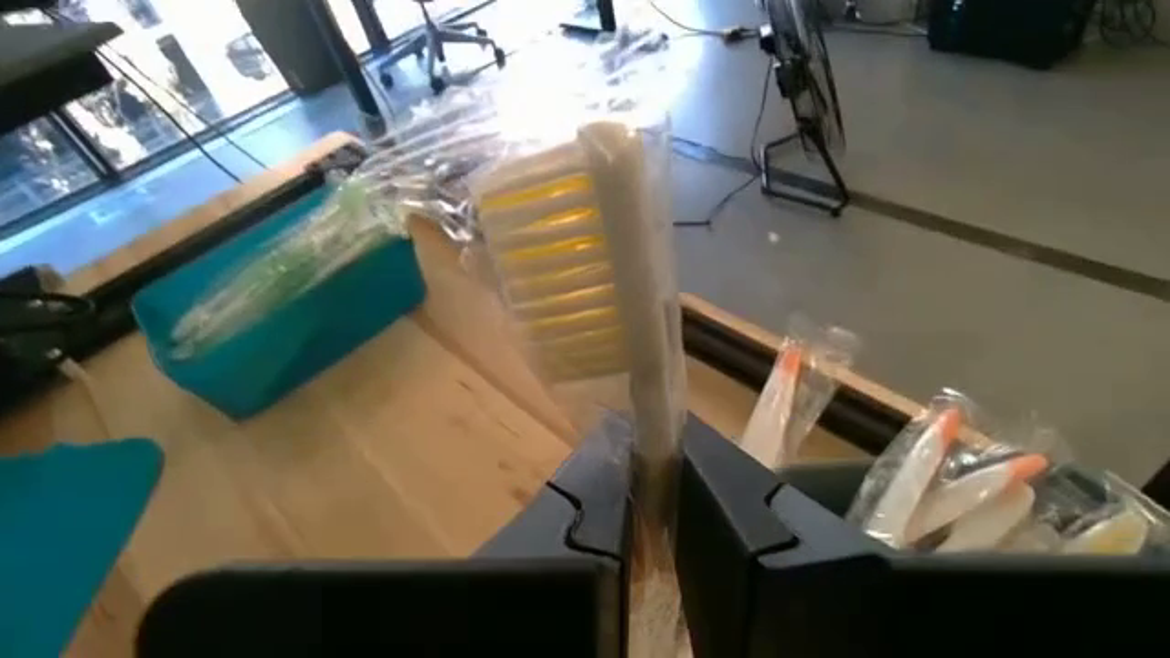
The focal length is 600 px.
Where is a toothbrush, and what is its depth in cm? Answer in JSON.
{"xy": [977, 487], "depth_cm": 20.2}
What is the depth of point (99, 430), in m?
0.438
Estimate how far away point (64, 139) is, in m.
2.875
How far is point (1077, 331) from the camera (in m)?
1.381
